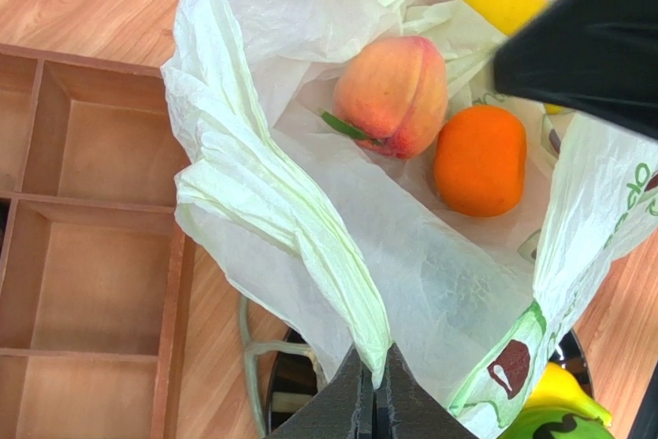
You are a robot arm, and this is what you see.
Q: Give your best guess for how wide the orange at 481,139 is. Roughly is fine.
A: Roughly 2 in
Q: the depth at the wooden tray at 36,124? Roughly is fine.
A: Roughly 11 in
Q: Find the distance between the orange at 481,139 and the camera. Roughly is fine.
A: Roughly 13 in
